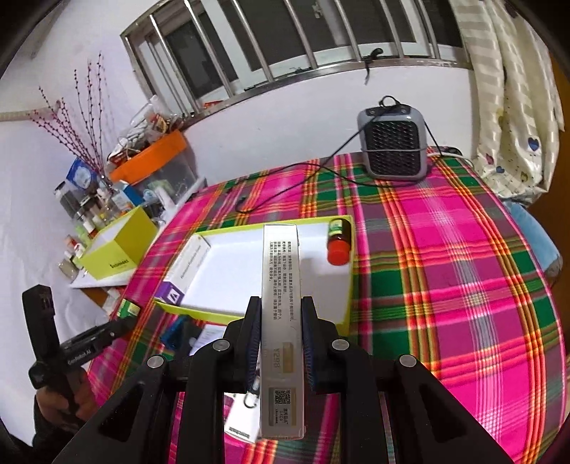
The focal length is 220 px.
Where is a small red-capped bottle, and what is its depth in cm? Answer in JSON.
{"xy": [339, 242], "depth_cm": 25.2}
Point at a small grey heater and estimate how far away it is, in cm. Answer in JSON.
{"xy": [392, 142], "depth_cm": 29.9}
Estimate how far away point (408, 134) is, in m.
0.275
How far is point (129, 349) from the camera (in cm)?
27.9
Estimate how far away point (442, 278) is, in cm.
19.9
